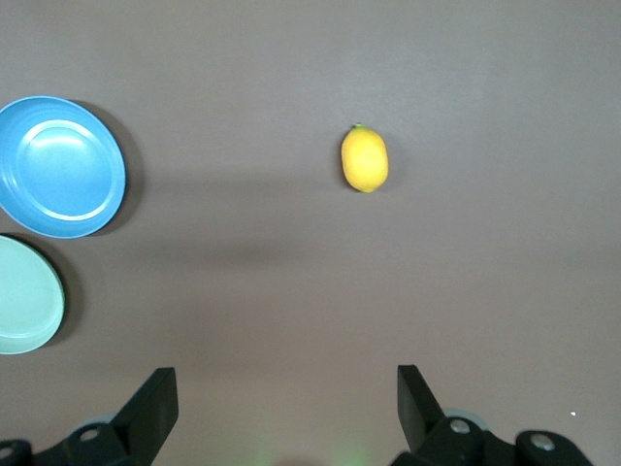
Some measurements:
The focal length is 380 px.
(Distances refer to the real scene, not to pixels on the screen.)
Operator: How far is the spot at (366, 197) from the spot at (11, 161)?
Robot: 52 cm
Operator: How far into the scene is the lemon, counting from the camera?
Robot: 48 cm
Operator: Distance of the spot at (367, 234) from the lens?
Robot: 57 cm
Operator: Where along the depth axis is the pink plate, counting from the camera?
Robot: I can't spot any pink plate.
